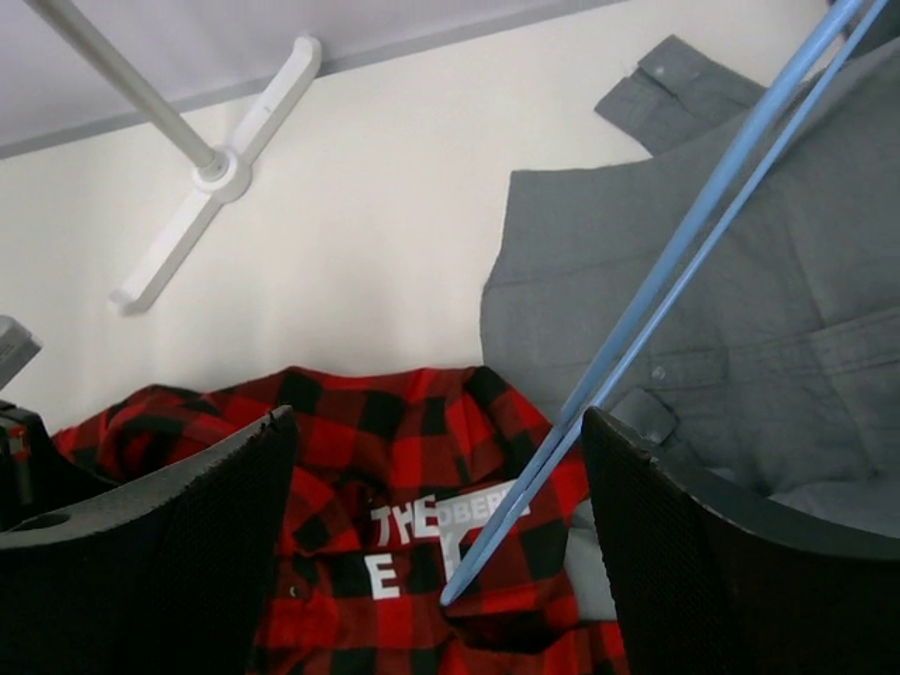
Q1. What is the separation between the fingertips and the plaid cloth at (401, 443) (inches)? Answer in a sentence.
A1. Measured at the fingertips, my distance to the plaid cloth is 12.5 inches.

